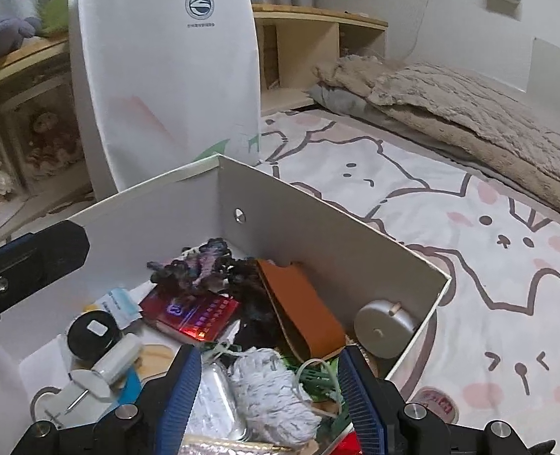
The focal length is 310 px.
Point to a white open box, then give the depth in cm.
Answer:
(318, 220), 26.3 cm

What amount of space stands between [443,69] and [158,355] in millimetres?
889

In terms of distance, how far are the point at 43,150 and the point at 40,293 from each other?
420mm

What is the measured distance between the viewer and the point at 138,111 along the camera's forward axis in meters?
0.326

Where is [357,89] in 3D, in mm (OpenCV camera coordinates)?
(206, -376, 755)

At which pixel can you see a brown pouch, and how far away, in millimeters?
(298, 309), 246 millimeters

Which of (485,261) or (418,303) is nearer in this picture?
(418,303)

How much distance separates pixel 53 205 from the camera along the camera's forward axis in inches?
17.03

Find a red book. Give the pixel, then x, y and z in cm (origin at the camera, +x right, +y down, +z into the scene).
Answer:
(189,314), at (-8.3, 7.8, 26.4)

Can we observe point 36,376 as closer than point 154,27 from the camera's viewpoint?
Yes

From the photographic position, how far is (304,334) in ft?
0.742

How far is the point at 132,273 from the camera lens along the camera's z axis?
301mm

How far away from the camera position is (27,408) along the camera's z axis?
17.2 cm

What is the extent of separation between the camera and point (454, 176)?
528 mm

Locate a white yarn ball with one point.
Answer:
(269, 394)

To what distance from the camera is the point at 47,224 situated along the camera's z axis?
0.396 m

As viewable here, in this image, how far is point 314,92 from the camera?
2.789 feet

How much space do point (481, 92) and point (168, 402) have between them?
859 mm

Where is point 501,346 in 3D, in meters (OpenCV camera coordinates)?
(0.240, 0.116, 0.250)

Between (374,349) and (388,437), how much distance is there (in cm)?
19.7

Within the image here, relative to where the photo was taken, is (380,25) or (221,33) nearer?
(221,33)

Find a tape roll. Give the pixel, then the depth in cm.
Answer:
[438,402], 19.0 cm

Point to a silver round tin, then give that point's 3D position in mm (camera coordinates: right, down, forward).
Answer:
[383,324], at (85, 77, 231)
